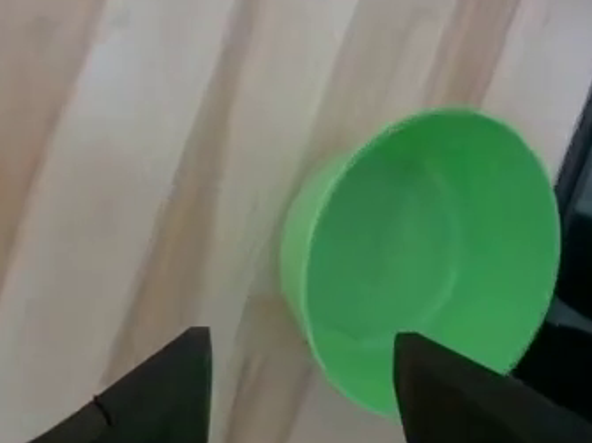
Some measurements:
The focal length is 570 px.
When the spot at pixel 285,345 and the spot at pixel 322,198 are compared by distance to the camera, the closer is the spot at pixel 322,198.
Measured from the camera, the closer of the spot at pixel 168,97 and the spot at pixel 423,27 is the spot at pixel 168,97.
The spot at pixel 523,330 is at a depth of 25.1 centimeters.
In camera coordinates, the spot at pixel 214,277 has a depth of 23.4 centimeters.
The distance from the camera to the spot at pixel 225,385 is 24.3 centimeters.
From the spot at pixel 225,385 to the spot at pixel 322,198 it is 9.9 centimeters.
